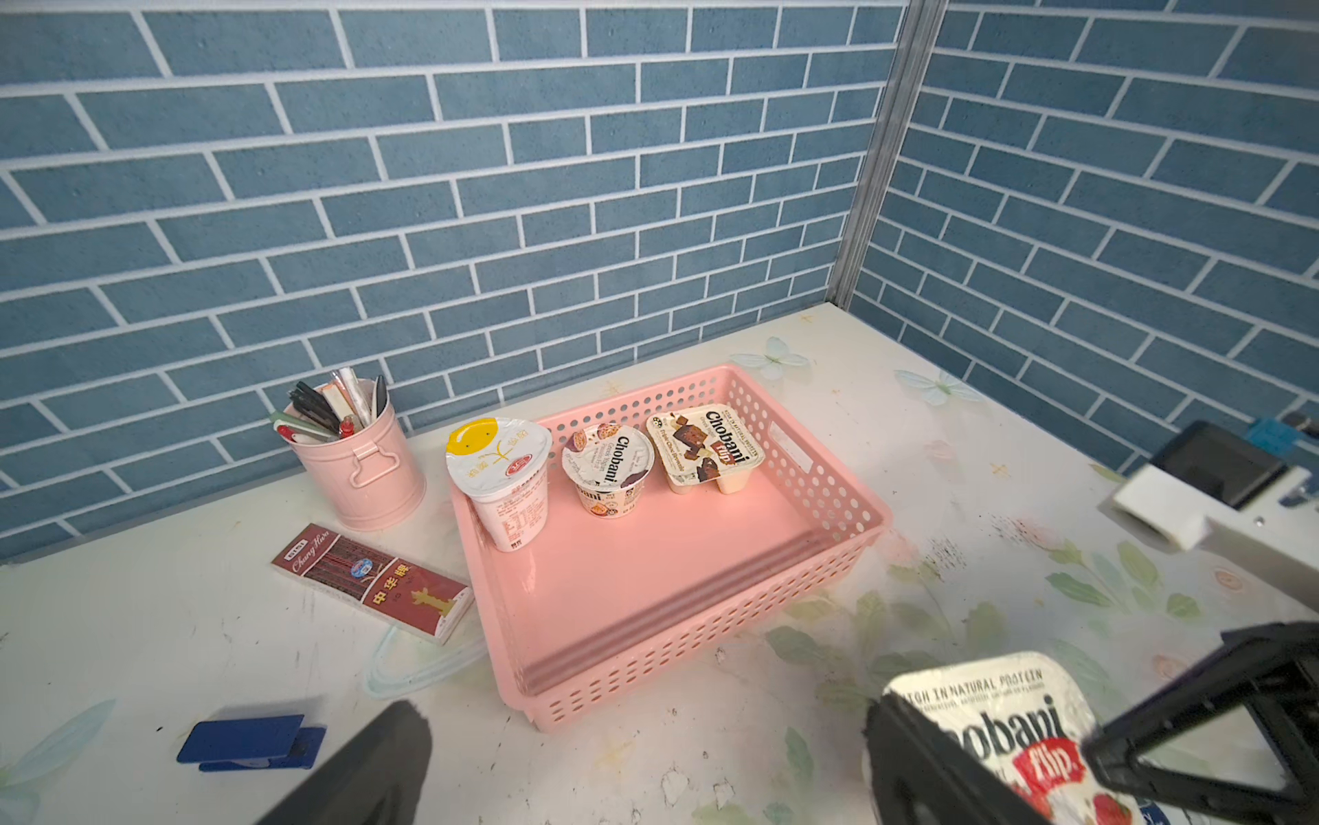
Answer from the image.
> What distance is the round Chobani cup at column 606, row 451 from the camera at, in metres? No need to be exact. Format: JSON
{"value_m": 0.48}
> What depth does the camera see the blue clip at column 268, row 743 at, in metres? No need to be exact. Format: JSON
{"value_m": 0.32}
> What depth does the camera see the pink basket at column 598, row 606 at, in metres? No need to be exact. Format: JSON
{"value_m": 0.42}
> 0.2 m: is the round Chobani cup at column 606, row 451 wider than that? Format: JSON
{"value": false}
